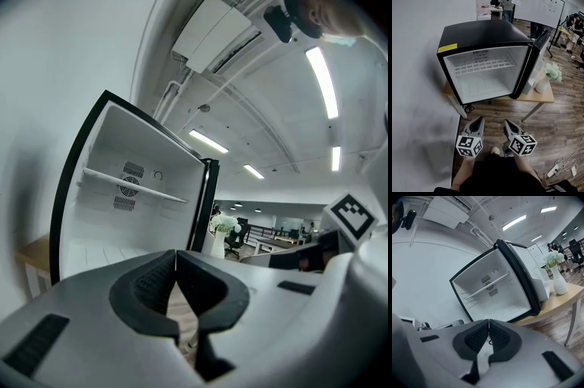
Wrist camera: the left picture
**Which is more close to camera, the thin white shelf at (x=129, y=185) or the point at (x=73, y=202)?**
point at (x=73, y=202)

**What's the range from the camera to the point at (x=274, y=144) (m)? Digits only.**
3.402

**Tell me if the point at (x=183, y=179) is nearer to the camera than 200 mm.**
No

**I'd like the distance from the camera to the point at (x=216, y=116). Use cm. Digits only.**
292.9

